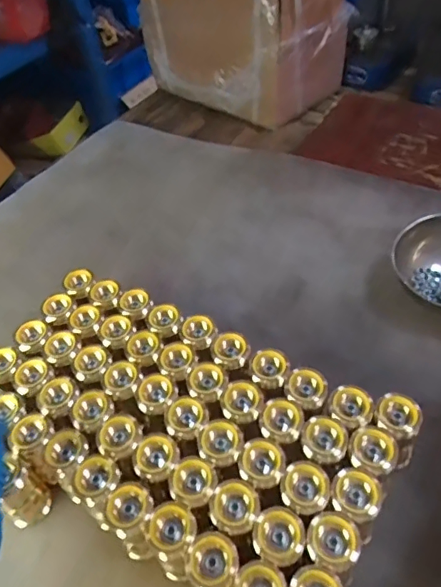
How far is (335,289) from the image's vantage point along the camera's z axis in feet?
1.643

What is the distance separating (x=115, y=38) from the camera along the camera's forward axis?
58.15 inches

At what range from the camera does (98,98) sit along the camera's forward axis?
56.97 inches

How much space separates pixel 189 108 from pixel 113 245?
1.099 feet

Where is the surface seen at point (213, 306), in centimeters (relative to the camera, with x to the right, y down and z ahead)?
(-0.7, 1.2, 49.7)

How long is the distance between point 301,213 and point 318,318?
0.510 ft

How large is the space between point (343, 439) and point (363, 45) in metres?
0.684

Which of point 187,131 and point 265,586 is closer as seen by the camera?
point 265,586

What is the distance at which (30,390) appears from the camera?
397 mm

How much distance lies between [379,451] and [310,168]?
1.310ft

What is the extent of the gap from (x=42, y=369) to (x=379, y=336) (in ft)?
0.964

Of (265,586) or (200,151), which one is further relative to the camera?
(200,151)

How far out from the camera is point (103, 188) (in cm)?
63.4

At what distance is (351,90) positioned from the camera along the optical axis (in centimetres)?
77.8

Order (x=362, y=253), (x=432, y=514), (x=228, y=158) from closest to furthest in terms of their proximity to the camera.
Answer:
(x=432, y=514), (x=362, y=253), (x=228, y=158)

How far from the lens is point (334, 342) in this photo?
1.500 feet

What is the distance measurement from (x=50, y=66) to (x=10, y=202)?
3.132 feet

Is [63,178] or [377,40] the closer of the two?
[63,178]

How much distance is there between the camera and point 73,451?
0.365m

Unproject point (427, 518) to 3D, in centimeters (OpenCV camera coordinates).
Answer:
(14.4, 15.6, 35.6)

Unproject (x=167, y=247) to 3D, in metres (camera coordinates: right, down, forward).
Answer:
(-0.059, -0.052, 0.551)

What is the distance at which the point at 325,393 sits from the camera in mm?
379

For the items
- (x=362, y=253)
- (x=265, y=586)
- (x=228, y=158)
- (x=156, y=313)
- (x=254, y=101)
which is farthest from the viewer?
(x=254, y=101)
